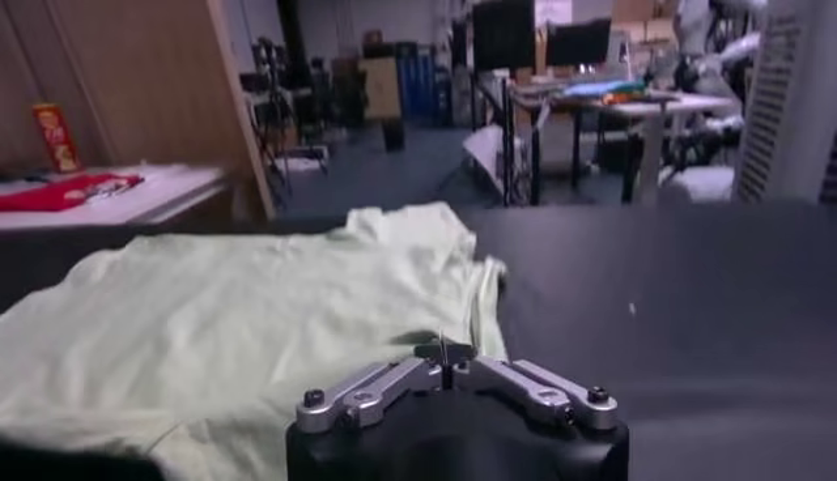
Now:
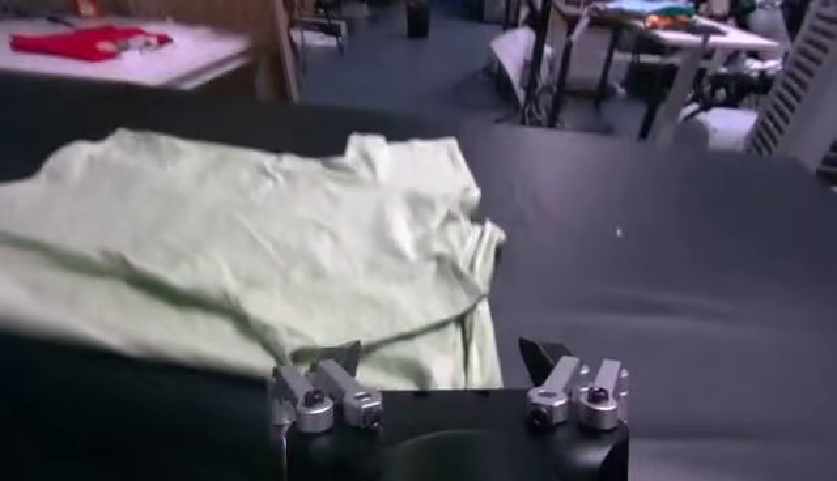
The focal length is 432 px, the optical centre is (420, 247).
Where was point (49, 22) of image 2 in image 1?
[26, 182]
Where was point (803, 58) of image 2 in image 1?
[762, 107]
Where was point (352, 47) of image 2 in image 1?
[335, 167]
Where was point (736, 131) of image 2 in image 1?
[716, 186]
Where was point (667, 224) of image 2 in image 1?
[686, 289]
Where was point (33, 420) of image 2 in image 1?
out of view
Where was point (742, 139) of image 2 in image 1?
[726, 191]
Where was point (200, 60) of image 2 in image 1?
[172, 194]
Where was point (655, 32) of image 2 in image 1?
[615, 106]
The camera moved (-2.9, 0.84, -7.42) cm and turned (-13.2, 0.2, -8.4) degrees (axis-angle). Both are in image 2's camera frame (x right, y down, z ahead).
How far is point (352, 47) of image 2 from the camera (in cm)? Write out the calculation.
In image 1: (335, 167)
Lens distortion: small
Corrected for the turn = (335, 167) rotated by (13.2, -0.2, 8.4) degrees = (348, 45)
Disparity in x = 348 − 352 = -4 px, too small to triangulate
Estimated depth ≈ 438.8 cm
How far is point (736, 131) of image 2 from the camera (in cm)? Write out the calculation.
In image 1: (716, 186)
Lens distortion: small
Corrected for the turn = (716, 186) rotated by (13.2, -0.2, 8.4) degrees = (742, 127)
Disparity in x = 742 − 736 = 6 px, too small to triangulate
Estimated depth ≈ 232.1 cm
